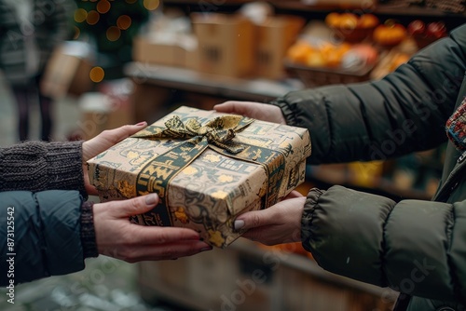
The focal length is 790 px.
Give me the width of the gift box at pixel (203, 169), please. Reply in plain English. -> I'd put it at 8.2 inches.
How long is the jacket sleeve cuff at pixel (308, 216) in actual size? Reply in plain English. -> close to 3.6 inches
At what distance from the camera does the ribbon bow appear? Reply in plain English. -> 49.8 inches or so.
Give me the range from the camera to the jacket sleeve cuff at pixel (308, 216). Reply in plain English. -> Roughly 46.4 inches from the viewpoint.
